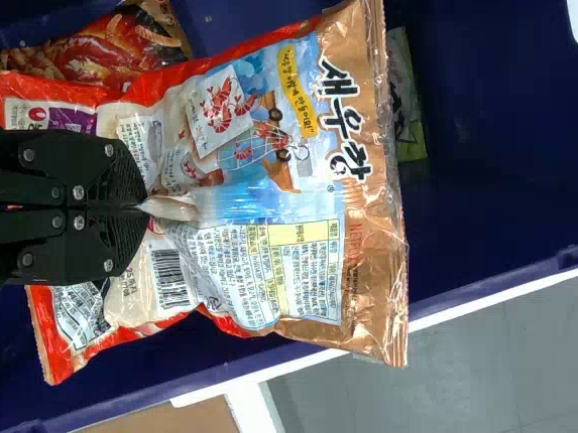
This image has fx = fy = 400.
Of the red-brown packet at pixel [105, 46] and point [190, 19], the one nearer the lens is the red-brown packet at pixel [105, 46].
Measured from the camera, point [251, 21] is 13.6 in away.
The distance between the camera and point [63, 74] comes out to 10.6 in.
